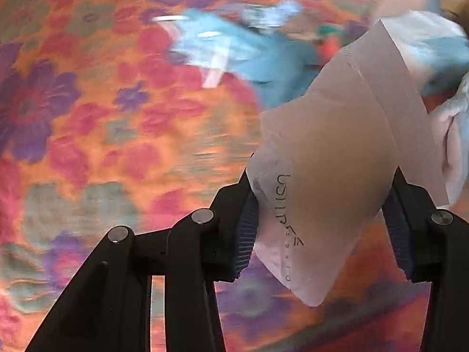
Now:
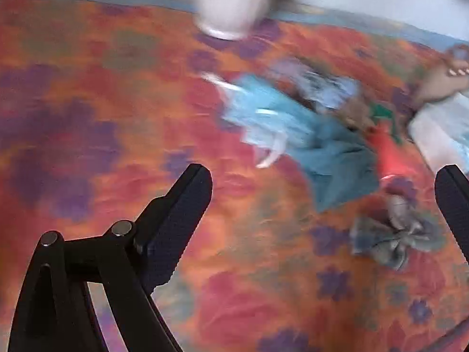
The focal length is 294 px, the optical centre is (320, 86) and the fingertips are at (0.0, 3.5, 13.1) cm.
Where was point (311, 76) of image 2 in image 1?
[256, 8]
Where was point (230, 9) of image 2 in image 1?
out of view
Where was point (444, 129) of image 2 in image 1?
[399, 36]
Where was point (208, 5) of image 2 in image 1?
out of view
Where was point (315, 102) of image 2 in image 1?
[260, 28]
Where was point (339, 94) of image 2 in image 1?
[281, 13]
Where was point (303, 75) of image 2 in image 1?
[247, 8]
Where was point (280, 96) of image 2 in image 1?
[223, 22]
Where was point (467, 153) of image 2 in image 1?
[426, 54]
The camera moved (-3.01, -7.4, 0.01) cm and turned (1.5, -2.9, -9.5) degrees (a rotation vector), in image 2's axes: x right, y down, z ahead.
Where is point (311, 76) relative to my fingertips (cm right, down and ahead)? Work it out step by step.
Match in image 1: (256, 8)
Lens distortion: small
Without the rotation = (256, 8) rotated by (-1.5, 2.9, 9.5) degrees = (285, 9)
Parallax in y = 9 - 76 = -67 px
Pixels from centre = 9 - 86 = -77 px
Depth = (focal length * move down - pixels from centre * move ahead) / parallax = (294 * (-7.4) - (-77) * 0.01) / (-67) = (-2175.6 - (-0.77)) / (-67) = -2174.83 / (-67) = 32.5 cm
Right of the camera = (x - centre x) * depth / focal length = (311 - 320) * 32.5 / 294 = -1.0 cm
Down from the camera = (y - centre y) * depth / focal length = (76 - 86) * 32.5 / 294 = -1.1 cm
Offset = (right, down, depth) - fingertips = (-1.0, -1.1, 32.5) - (0.0, 3.5, 13.1) = (-1.0, -4.6, 19.4) cm
Between the fingers? no
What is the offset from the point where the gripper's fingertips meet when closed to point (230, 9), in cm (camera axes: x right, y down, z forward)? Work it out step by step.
Match in image 1: out of view, so can't triangulate
Estimated depth ≈ 30.6 cm
Right of the camera ≈ -9.9 cm
Down from the camera ≈ -8.4 cm
Offset = (right, down, depth) - fingertips = (-9.9, -8.4, 30.6) - (0.0, 3.5, 13.1) = (-9.9, -11.9, 17.5) cm
Between the fingers? no
